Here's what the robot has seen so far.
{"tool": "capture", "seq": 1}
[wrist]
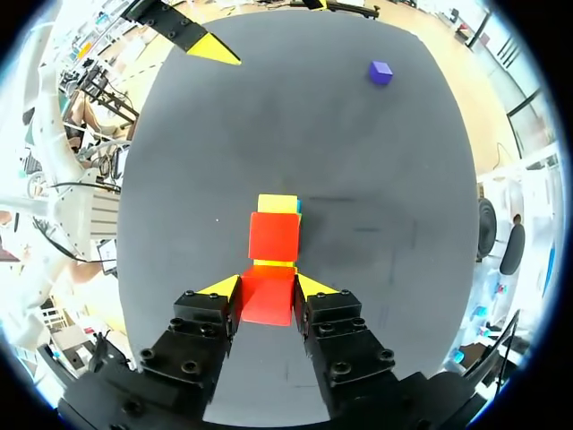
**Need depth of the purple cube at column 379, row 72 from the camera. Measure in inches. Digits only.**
8.1

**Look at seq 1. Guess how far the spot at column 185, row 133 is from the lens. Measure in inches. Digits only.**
10.4

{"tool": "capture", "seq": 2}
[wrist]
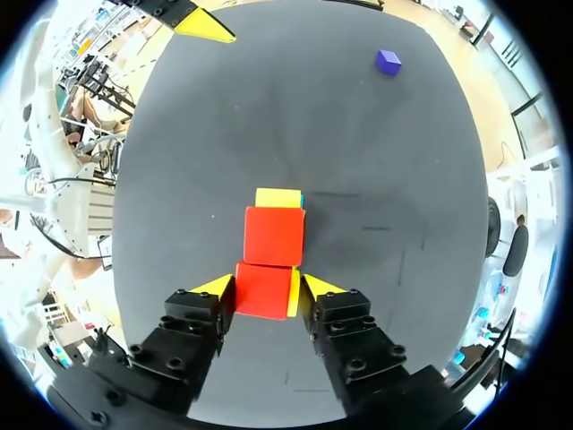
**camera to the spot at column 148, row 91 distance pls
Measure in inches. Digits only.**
10.4

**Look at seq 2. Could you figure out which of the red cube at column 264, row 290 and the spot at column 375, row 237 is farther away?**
spot at column 375, row 237

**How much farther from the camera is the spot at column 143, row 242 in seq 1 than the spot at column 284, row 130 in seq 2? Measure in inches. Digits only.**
1.4

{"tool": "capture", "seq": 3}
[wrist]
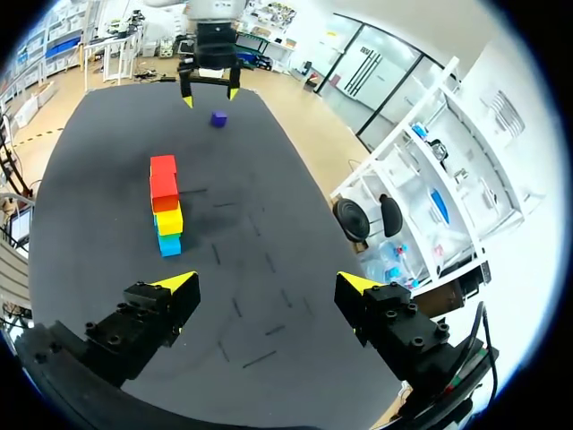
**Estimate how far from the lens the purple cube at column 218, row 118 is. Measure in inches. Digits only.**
17.0

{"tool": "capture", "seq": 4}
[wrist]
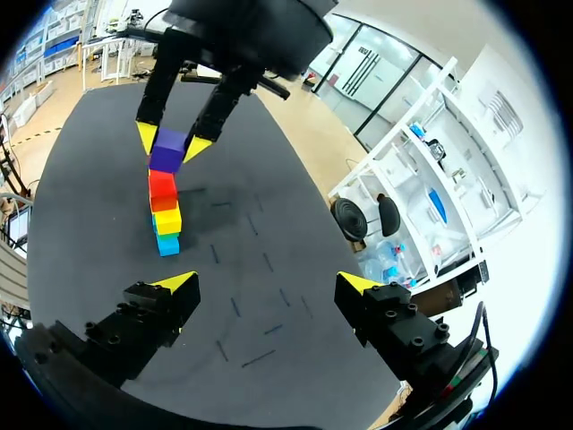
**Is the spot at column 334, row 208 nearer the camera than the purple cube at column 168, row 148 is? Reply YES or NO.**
NO

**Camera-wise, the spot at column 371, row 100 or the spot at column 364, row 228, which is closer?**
spot at column 364, row 228

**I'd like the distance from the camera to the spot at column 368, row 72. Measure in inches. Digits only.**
87.2

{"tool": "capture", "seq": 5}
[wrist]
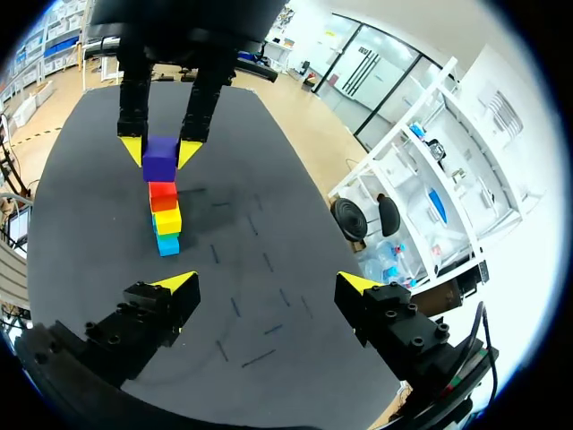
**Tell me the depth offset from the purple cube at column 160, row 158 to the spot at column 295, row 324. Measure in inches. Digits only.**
5.4

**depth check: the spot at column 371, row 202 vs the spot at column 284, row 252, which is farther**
spot at column 371, row 202

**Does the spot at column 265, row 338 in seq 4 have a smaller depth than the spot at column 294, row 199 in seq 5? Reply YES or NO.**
YES

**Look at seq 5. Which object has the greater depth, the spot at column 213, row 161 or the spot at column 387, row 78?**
spot at column 387, row 78

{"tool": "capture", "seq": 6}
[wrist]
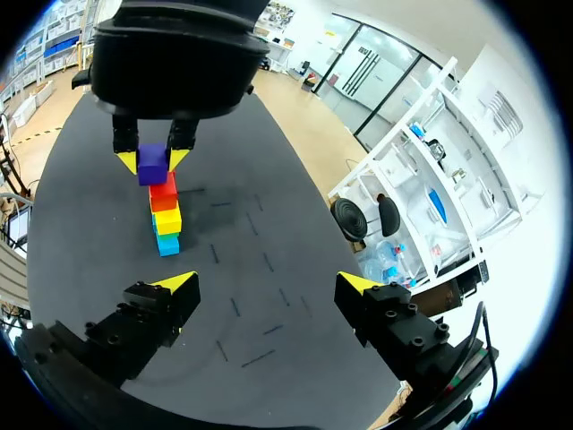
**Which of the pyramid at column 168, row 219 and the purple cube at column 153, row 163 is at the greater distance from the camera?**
pyramid

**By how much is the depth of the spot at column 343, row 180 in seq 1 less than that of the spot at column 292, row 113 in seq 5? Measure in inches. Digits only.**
83.3

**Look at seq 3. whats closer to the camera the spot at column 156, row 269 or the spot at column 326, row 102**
spot at column 156, row 269

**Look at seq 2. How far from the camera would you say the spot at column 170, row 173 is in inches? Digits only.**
9.4

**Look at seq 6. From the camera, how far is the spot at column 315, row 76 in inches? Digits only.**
117.5

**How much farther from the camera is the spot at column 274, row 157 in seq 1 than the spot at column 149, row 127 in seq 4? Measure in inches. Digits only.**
4.9

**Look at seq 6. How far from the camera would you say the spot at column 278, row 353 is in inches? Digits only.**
9.1

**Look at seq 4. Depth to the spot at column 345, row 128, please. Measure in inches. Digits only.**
117.0

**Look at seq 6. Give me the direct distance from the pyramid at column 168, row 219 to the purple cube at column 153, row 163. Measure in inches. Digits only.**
2.7

